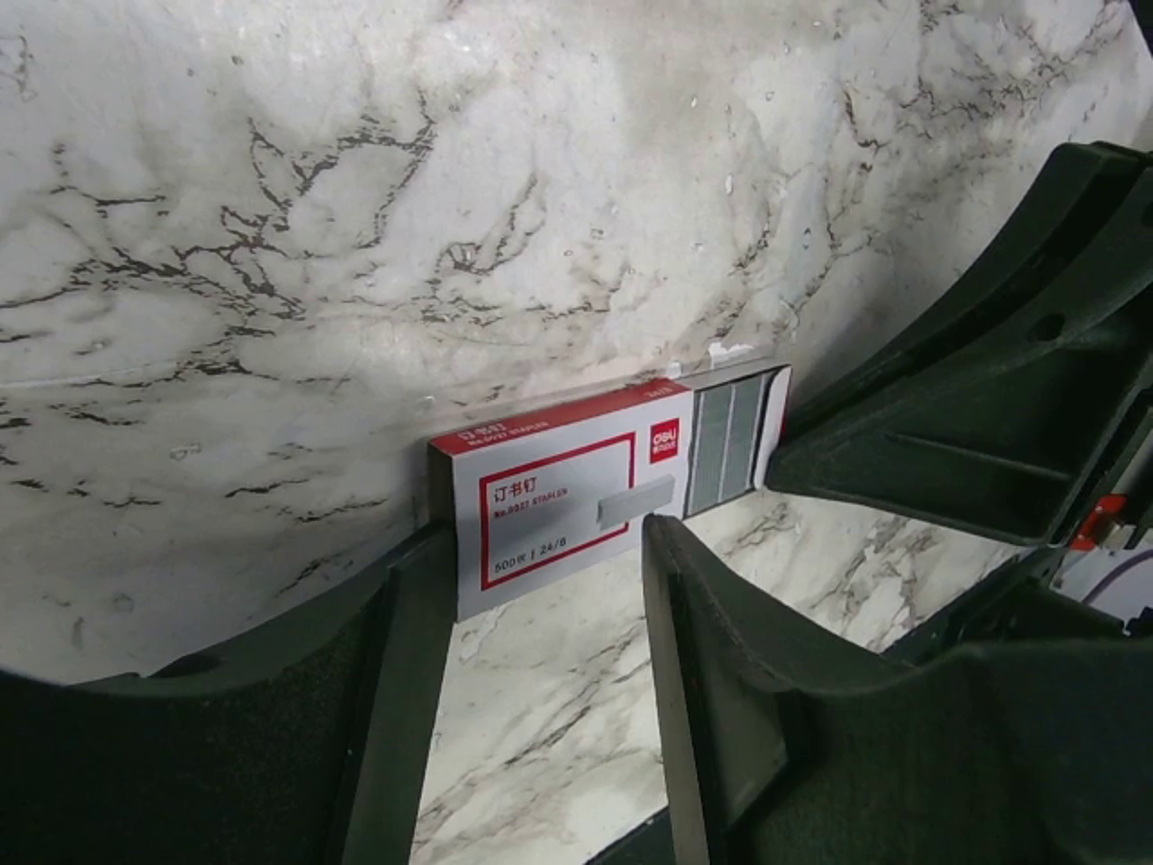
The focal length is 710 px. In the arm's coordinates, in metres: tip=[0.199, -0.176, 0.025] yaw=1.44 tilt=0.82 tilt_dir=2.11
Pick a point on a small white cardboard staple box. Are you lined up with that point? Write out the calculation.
Small white cardboard staple box: pixel (546, 491)
Going straight down, the gripper lands at: (533, 519)
Gap right in the image: about 0.003 m
Gap up in the image: about 0.006 m
Image right, in the arm's axes = (cos(yaw), sin(yaw)) = (cos(1.44), sin(1.44)) = (0.130, 0.991)
Image up, in the arm's axes = (-sin(yaw), cos(yaw)) = (-0.991, 0.130)
Move = gap right * image right + gap up * image up = 0.003 * (0.130, 0.991) + 0.006 * (-0.991, 0.130) = (-0.006, 0.004) m
Goal = tip + move = (0.199, -0.176) + (-0.006, 0.004) = (0.193, -0.172) m
Length of the move = sqrt((-0.006)^2 + 0.004^2) = 0.007 m
Lined up (within 0.02 m)? 0.007 < 0.02, so yes
